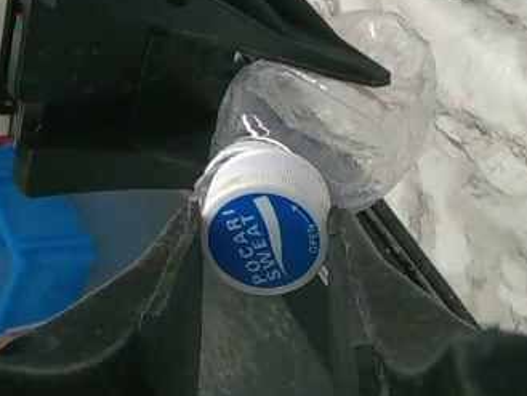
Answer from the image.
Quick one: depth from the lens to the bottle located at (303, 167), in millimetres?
That's 141 millimetres.

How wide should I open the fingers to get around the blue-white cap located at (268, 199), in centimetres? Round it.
Close to 3 centimetres.

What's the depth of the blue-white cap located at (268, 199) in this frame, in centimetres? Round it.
Close to 13 centimetres.

